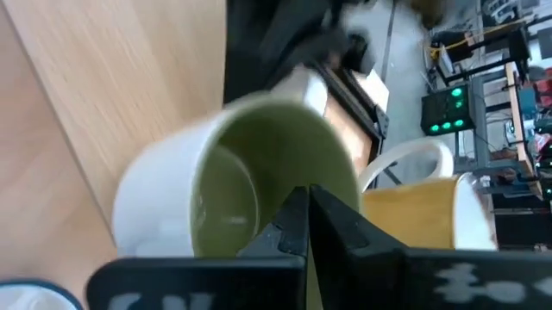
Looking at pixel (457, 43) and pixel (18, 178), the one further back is pixel (457, 43).
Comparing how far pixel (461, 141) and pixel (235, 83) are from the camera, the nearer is pixel (235, 83).
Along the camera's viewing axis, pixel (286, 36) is 0.141 meters out.
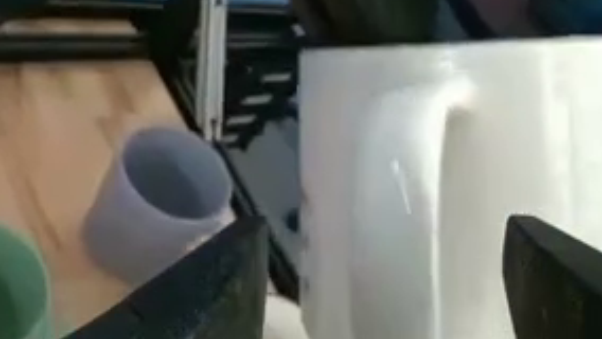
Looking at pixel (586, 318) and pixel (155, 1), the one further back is pixel (155, 1).
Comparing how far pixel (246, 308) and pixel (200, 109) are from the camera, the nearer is pixel (246, 308).
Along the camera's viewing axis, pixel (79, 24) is 0.686 meters out.
